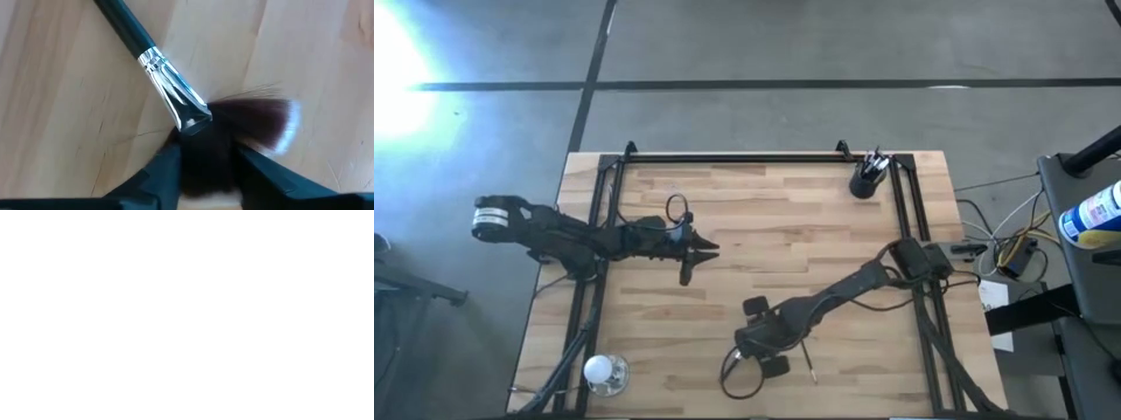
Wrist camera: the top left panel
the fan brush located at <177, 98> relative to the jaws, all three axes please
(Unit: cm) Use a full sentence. Getting the fingertips onto the fan brush located at <177, 98> requires moving 2 cm to the left, 3 cm up and 1 cm back.
